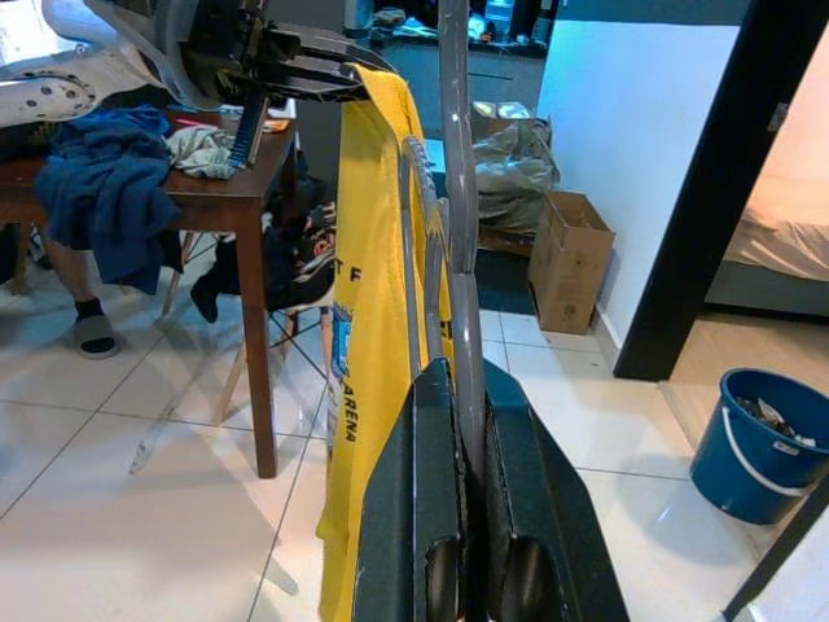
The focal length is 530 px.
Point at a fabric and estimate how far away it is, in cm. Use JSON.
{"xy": [99, 187], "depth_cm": 83.3}
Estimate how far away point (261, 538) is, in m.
1.05
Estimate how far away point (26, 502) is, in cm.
108.3
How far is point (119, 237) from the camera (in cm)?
85.1
